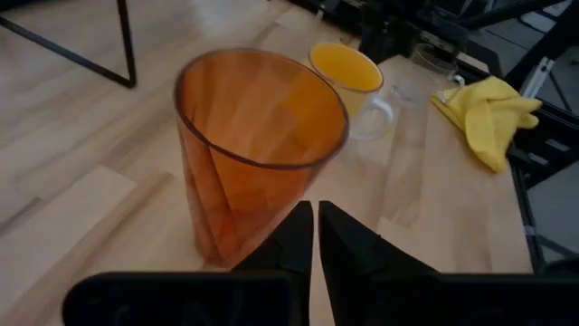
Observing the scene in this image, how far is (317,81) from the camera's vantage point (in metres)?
0.17

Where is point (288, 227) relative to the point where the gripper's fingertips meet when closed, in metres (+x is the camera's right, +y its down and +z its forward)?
(-0.011, -0.002, -0.029)

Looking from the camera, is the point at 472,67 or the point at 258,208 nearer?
the point at 258,208

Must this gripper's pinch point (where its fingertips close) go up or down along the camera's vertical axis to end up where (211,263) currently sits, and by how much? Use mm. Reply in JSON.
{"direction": "down", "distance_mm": 62}

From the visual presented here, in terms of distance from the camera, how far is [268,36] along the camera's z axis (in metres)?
0.52

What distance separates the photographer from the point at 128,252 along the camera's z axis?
0.23m

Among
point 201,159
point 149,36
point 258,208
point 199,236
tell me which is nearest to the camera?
point 201,159

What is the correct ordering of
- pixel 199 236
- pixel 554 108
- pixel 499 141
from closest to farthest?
pixel 199 236 < pixel 499 141 < pixel 554 108

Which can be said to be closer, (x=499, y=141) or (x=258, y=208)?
(x=258, y=208)

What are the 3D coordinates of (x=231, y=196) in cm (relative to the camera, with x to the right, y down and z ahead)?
(-3.1, 1.6, 14.9)

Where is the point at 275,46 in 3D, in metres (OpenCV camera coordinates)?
(-0.027, -0.204, 0.500)

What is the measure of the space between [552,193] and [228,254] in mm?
2467

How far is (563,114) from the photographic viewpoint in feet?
2.01

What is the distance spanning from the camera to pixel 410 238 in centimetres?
32.5

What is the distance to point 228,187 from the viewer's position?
0.464 feet

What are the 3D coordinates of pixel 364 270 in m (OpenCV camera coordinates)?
(0.015, 0.022, 0.061)

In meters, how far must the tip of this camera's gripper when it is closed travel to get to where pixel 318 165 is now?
0.03

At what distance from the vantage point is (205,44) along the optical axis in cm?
44.4

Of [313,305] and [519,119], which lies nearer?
[313,305]

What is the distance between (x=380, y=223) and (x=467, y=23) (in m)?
0.49

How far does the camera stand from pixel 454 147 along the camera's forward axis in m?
0.46

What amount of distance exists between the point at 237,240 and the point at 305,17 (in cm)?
55.4

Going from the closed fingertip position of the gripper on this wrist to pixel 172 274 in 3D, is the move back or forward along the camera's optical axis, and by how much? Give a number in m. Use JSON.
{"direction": "back", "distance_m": 0.075}

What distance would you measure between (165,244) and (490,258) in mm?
357

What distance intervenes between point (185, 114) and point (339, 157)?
258 mm

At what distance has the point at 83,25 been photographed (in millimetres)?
386

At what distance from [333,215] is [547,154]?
0.78 meters
